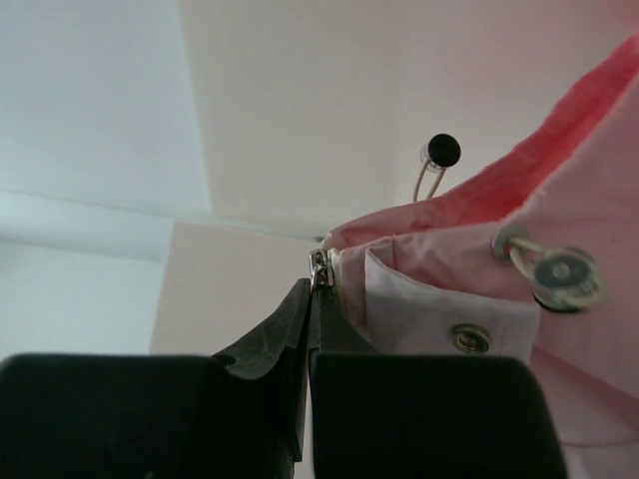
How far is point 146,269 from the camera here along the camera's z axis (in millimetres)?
1079

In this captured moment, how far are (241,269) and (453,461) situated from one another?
0.970 m

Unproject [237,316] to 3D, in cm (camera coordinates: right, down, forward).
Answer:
(-22.1, 19.5, 94.9)

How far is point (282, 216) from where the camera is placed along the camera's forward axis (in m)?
0.845

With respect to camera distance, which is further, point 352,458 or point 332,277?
point 332,277

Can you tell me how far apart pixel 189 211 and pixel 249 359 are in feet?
2.799

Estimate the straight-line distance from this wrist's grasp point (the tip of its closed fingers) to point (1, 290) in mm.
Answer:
1176

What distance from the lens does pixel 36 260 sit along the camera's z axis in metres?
1.016

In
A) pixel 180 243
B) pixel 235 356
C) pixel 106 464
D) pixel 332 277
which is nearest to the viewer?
pixel 106 464

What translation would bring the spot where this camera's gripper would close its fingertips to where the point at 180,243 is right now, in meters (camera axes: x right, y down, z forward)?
(-0.348, -0.001, 0.787)

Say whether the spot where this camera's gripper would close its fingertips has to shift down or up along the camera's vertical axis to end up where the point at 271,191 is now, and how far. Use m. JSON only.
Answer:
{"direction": "up", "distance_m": 0.104}

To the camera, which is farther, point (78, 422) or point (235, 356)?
point (235, 356)

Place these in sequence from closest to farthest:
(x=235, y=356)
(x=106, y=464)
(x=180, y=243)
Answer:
1. (x=106, y=464)
2. (x=235, y=356)
3. (x=180, y=243)

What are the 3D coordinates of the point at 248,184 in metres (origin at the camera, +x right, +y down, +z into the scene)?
(-0.145, -0.095, 0.711)

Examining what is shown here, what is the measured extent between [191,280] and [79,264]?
1.174 ft

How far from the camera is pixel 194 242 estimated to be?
946mm

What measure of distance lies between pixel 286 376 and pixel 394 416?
0.044ft

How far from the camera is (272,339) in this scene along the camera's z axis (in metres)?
0.087

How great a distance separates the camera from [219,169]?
670mm

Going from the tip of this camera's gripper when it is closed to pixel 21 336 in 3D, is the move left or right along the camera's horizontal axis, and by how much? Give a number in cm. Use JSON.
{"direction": "left", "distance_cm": 75.8}

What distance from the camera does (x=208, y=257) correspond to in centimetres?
95.0

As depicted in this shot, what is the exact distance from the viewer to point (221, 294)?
0.946 meters

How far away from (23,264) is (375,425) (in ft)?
4.135

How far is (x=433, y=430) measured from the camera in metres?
0.030

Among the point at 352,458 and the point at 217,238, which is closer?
the point at 352,458

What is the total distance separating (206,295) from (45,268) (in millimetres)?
461

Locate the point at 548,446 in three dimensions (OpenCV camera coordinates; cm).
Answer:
(1.7, 1.6, 3.0)
